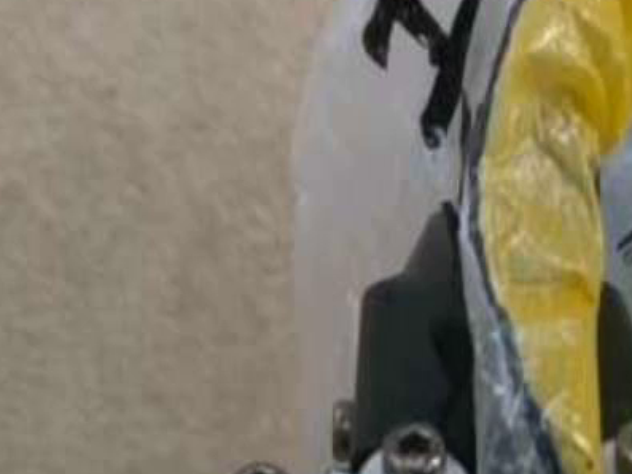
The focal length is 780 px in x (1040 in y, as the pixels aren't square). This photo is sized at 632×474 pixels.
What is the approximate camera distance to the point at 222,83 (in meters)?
0.466

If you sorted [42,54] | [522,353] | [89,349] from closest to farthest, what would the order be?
[522,353]
[89,349]
[42,54]

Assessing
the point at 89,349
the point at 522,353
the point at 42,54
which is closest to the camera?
the point at 522,353

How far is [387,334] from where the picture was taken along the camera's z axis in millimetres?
114

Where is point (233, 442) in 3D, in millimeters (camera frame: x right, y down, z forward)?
(-40, 78, 391)

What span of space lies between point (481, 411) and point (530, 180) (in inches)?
0.94

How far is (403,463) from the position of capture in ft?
0.310

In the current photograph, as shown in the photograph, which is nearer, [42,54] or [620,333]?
[620,333]

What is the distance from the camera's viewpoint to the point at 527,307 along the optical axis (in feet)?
0.316

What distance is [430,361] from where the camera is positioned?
0.109 m

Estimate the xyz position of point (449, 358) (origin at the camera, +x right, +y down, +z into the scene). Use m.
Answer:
(0.020, 0.013, 0.109)

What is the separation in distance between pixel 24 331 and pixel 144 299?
5.7 cm

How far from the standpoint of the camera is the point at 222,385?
40.1 cm

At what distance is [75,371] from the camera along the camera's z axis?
389 millimetres

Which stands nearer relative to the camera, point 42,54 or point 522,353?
point 522,353

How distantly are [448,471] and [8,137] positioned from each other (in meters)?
0.378

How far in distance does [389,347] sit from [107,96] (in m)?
0.365

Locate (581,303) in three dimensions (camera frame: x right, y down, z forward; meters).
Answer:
(0.036, 0.007, 0.099)

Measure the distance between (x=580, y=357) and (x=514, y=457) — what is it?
14 mm

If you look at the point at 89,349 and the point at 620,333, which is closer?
the point at 620,333

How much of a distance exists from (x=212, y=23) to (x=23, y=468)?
8.72 inches

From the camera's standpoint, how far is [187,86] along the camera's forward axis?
0.461 m

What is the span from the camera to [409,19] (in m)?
0.143
